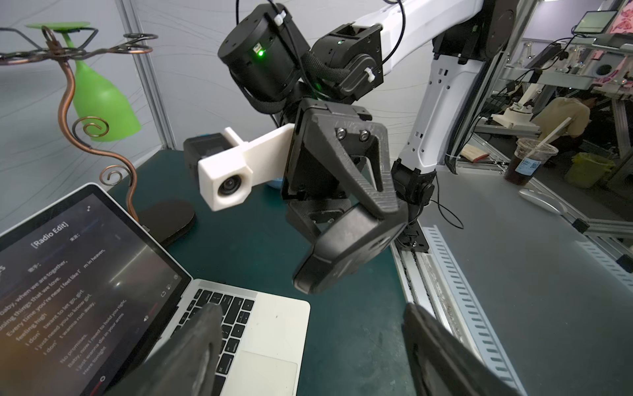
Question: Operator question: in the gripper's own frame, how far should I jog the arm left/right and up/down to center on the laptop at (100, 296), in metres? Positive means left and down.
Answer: (+0.266, +0.145)

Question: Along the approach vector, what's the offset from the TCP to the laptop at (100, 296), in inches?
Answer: 5.1

